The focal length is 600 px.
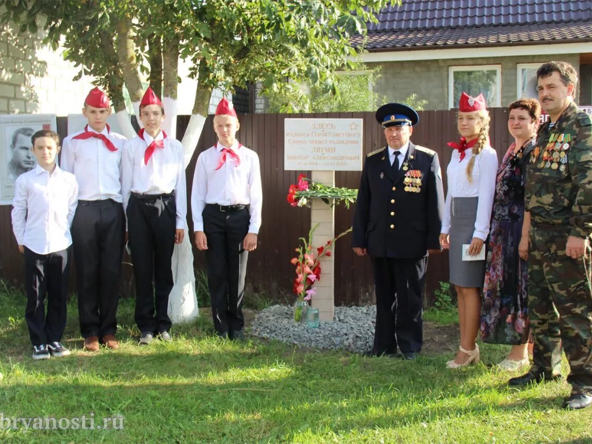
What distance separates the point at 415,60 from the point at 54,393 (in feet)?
29.9

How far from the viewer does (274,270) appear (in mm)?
6435

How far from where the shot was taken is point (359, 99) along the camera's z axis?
979 cm

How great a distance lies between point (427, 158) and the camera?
4.52 m

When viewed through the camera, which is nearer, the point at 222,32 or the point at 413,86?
the point at 222,32

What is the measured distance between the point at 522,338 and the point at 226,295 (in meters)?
2.32

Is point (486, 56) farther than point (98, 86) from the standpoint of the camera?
Yes

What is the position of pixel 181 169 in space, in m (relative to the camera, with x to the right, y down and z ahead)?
(-0.95, -0.43, 4.96)

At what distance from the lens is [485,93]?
10992 millimetres

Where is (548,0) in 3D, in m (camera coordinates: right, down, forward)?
(4.92, -4.32, 11.66)

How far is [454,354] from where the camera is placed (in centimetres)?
466

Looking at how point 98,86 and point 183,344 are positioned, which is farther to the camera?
point 98,86

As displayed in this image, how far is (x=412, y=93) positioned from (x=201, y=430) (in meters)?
9.09

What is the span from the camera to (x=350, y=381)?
158 inches

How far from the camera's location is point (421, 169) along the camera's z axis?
14.7 feet

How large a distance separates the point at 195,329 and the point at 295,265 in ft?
4.77

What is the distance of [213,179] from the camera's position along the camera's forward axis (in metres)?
4.87

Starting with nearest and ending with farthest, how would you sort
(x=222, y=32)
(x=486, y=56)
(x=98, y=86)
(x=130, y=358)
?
(x=130, y=358), (x=222, y=32), (x=98, y=86), (x=486, y=56)

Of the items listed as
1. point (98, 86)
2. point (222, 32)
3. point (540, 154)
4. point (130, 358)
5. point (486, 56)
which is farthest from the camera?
point (486, 56)

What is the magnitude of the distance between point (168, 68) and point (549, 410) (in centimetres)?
426

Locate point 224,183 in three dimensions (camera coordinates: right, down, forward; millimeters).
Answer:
(-571, -312, 4828)

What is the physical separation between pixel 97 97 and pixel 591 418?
4.07 metres

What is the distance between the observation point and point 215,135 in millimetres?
6432
